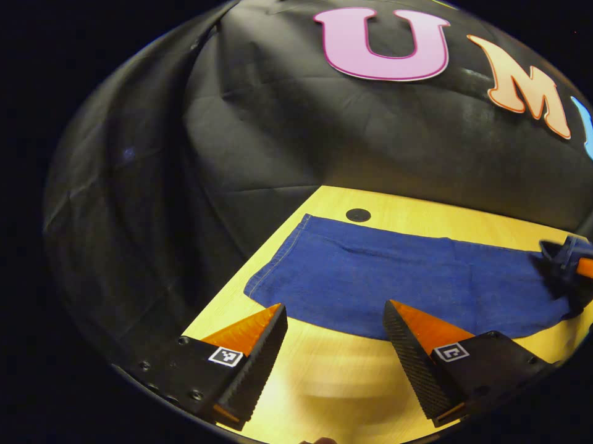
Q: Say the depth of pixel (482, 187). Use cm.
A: 31.0
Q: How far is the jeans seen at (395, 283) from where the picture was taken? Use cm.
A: 23.1
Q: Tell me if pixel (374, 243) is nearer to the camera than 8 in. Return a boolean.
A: False
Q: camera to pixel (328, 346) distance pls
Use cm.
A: 17.6
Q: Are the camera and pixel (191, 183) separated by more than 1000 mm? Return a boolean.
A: False
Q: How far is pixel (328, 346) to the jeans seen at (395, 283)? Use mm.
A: 130
